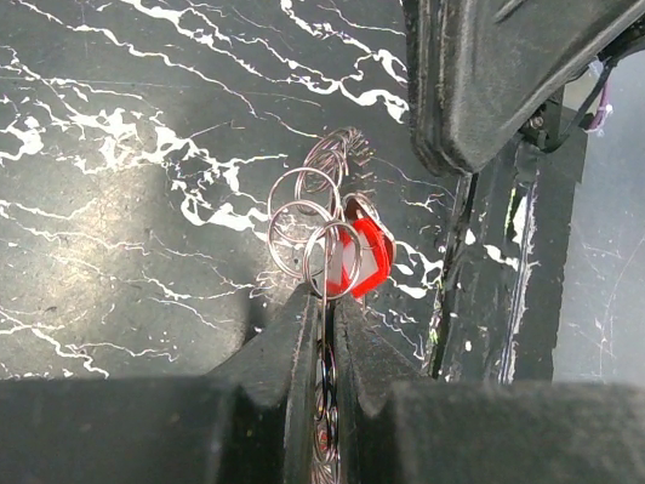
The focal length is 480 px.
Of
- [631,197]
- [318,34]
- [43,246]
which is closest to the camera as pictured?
[43,246]

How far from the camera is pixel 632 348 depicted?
0.478 meters

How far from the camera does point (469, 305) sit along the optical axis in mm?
409

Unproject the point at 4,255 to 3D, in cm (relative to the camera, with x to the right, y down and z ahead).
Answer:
(-18.9, 0.8, 28.1)

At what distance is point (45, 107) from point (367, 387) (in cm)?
31.7

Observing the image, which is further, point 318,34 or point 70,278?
point 318,34

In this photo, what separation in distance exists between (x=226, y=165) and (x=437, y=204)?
0.184 m

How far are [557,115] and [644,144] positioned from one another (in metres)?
0.168

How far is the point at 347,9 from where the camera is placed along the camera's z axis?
1.366 feet

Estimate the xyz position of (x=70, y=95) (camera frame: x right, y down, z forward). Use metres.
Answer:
(-0.166, -0.097, 0.313)

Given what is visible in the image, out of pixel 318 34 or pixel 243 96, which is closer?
pixel 243 96

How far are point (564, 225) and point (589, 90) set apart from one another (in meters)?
0.151

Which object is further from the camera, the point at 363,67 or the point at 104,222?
the point at 363,67

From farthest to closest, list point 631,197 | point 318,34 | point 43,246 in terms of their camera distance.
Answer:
point 631,197 > point 318,34 > point 43,246

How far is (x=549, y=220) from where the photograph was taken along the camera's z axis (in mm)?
462

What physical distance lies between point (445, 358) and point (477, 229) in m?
0.120

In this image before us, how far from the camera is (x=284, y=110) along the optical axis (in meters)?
0.373

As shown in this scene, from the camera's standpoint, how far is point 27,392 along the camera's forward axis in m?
0.034

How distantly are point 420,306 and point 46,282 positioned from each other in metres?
0.267

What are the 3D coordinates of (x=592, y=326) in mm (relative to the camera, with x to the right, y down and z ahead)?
(265, 83, 459)

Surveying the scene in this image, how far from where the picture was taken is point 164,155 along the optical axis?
0.329m

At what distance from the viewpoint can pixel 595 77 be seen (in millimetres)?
501

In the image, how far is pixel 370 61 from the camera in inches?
16.35
